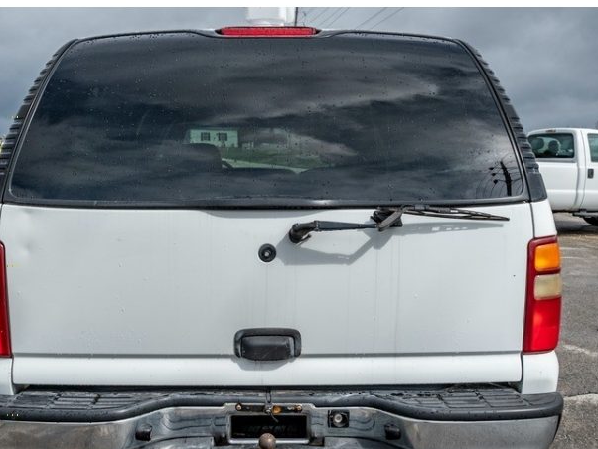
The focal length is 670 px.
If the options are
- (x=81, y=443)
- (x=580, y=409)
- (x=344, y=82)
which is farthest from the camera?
(x=580, y=409)

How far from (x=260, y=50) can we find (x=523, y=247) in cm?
129

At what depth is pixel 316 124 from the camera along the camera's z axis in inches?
101

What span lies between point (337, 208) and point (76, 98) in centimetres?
110

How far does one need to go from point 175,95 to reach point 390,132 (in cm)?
84

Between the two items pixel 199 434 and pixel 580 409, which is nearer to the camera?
pixel 199 434

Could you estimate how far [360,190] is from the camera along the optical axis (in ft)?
7.94

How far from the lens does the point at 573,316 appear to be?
6.62 m

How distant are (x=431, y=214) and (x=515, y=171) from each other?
40cm

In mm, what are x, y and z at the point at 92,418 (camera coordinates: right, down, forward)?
(-707, 664, 2231)

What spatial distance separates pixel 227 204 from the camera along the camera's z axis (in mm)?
2353

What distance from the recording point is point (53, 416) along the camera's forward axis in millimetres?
2240

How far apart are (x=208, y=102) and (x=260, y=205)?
52 centimetres

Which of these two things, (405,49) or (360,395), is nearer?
(360,395)

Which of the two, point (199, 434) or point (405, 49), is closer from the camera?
point (199, 434)

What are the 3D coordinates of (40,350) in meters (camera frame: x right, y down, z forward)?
(-0.94, 0.45, 2.37)

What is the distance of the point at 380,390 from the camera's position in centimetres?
242

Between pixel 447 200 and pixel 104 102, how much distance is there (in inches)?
52.7

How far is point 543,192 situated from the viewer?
2.46 meters

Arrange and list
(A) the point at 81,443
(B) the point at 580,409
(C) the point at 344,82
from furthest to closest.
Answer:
(B) the point at 580,409 → (C) the point at 344,82 → (A) the point at 81,443

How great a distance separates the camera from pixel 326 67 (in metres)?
2.71

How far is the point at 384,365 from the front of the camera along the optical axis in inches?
95.4

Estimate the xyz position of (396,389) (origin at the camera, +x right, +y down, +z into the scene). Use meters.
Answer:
(0.36, 0.61, 2.44)
